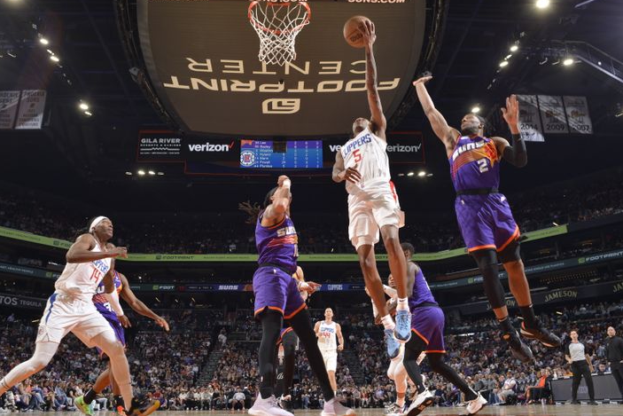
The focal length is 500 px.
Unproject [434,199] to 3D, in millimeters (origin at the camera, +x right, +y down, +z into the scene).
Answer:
(8121, -594, 32703)

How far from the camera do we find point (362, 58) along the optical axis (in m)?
10.3

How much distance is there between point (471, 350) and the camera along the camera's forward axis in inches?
1048

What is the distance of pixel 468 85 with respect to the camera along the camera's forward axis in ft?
70.4

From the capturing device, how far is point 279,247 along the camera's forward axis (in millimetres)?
4719

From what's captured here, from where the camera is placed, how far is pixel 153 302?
112 ft

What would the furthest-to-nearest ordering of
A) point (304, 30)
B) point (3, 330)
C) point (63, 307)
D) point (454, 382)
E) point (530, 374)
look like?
1. point (3, 330)
2. point (530, 374)
3. point (304, 30)
4. point (454, 382)
5. point (63, 307)

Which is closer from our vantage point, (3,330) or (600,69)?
(600,69)

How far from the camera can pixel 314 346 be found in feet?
15.2

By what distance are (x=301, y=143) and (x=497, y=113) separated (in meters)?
8.22

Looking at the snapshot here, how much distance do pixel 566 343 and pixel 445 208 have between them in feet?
44.3

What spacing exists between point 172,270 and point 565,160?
25733mm

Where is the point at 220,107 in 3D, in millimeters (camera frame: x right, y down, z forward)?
(-2152, -2364, 11616)

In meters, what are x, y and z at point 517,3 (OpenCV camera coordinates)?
(6.58, -6.53, 15.69)

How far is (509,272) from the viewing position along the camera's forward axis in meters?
4.66

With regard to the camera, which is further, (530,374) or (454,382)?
(530,374)

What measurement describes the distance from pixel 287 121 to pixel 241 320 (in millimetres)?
20923

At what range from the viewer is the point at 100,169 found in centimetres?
2522

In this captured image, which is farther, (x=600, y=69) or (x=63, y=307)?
(x=600, y=69)

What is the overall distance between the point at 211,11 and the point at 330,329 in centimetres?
731

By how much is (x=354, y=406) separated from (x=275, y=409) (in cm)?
1731

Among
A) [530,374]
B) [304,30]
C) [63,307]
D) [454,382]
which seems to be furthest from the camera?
[530,374]

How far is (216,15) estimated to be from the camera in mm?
9338
